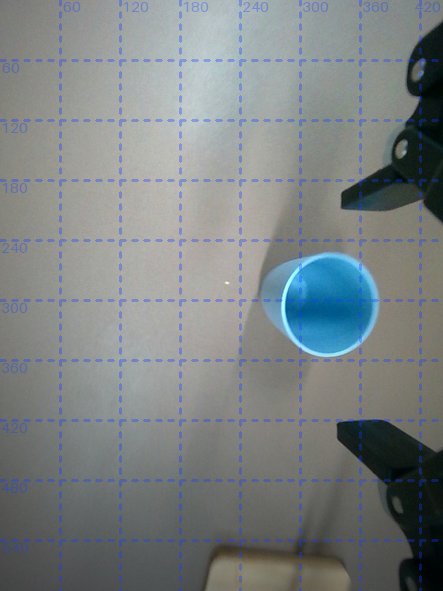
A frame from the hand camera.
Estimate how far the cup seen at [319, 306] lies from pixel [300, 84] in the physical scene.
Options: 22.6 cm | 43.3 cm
22.6 cm
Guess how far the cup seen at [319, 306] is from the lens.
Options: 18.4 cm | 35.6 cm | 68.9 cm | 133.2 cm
35.6 cm
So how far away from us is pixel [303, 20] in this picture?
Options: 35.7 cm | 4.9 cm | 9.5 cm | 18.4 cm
35.7 cm
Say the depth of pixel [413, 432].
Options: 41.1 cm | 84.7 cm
41.1 cm
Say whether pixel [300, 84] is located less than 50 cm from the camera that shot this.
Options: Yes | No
Yes
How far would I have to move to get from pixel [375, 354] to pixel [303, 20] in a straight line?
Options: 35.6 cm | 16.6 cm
35.6 cm
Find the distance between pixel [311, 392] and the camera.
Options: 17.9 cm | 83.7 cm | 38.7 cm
38.7 cm
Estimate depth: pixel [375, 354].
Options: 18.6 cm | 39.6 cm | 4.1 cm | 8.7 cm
39.6 cm
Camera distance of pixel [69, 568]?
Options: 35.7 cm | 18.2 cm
35.7 cm
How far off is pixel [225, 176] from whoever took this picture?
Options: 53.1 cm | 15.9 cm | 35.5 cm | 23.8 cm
35.5 cm
